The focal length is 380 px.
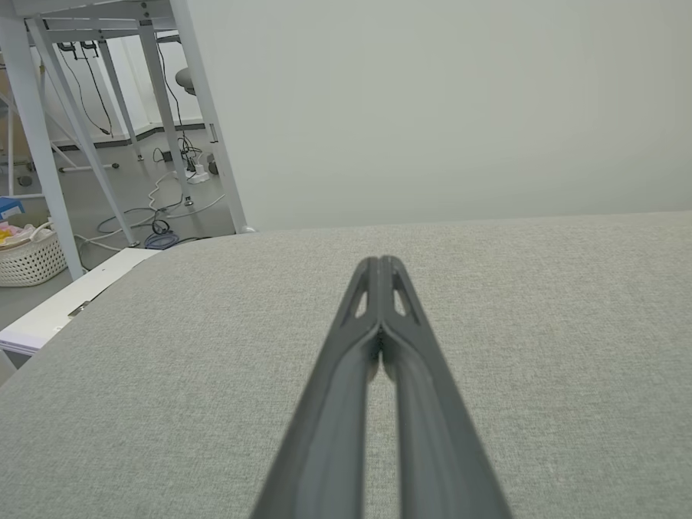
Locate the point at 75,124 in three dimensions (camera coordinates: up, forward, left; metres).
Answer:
(0.425, 1.177, 0.848)

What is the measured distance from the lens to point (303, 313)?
33.5 centimetres

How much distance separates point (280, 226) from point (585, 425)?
0.656 m

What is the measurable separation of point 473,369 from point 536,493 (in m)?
0.081

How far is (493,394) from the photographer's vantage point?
240 millimetres

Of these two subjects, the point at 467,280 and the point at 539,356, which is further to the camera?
the point at 467,280

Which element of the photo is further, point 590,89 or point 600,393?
point 590,89

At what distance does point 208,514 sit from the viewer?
0.696ft

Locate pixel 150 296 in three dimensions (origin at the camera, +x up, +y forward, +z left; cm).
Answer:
(-3.8, 40.9, 20.7)

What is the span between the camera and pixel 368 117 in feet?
2.067

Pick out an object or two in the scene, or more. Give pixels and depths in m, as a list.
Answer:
- white woven basket (21,266): 1.169 m

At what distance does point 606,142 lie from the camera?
1.933 feet

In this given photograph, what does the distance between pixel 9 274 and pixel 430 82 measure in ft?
4.454

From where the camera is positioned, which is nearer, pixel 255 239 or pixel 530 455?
pixel 530 455

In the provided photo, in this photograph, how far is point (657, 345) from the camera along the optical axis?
25.0 centimetres

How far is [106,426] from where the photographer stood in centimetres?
27.0

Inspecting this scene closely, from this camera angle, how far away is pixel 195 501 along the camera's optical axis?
21.9 centimetres

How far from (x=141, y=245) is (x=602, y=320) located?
4.668 feet
